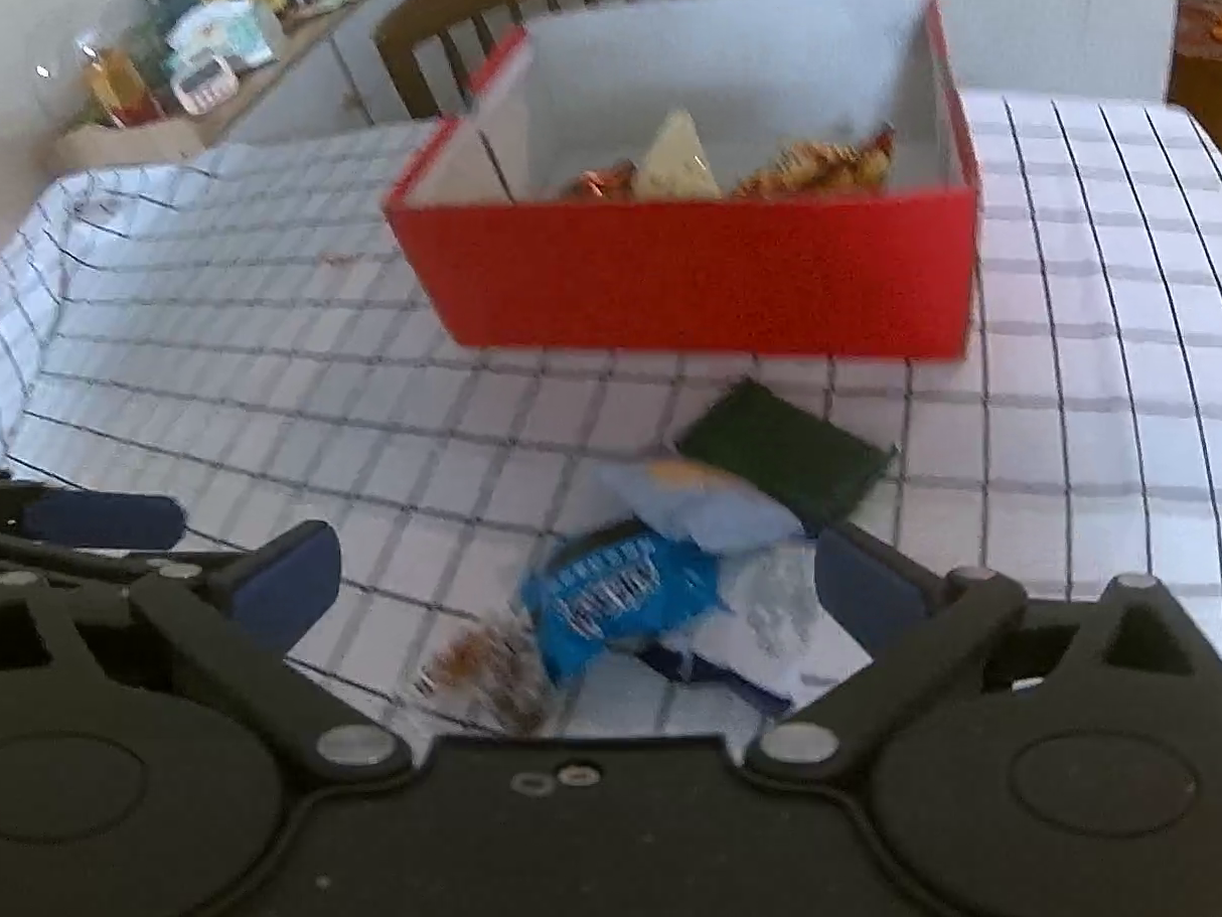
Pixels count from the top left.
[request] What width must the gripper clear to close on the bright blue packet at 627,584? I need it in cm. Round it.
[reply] 5 centimetres
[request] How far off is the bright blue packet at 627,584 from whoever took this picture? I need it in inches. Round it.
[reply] 10 inches
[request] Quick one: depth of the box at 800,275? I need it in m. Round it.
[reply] 0.31 metres
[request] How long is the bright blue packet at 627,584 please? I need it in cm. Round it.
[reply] 7 centimetres
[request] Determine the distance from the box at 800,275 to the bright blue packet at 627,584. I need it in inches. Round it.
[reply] 6 inches
